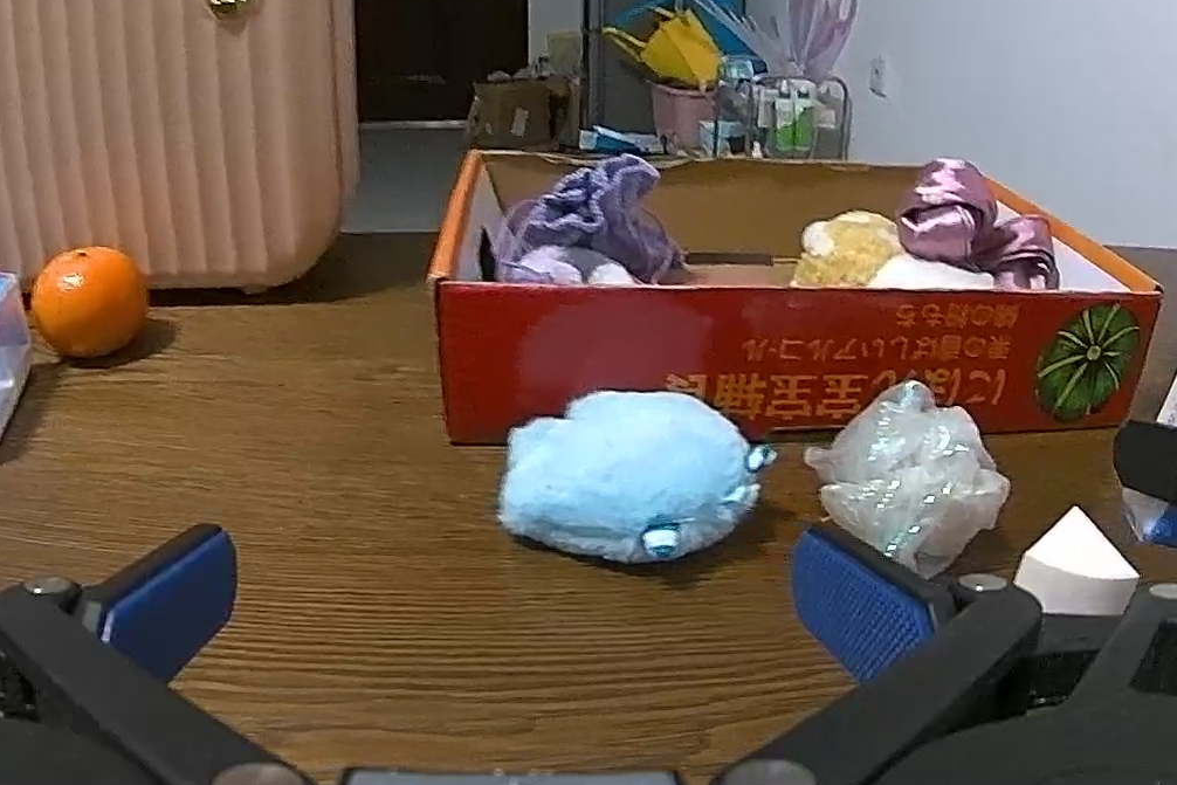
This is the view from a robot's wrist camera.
Which is closer to the camera if you compare the blue plush at [628, 476] and the red box at [785, 360]?
=> The blue plush.
In the real world, how wide is the blue plush at [628, 476]?
=> Approx. 8.6 cm.
Using depth, how far is the blue plush at [628, 476] from the pale purple plush at [596, 207]?
=> Approx. 14.6 cm.
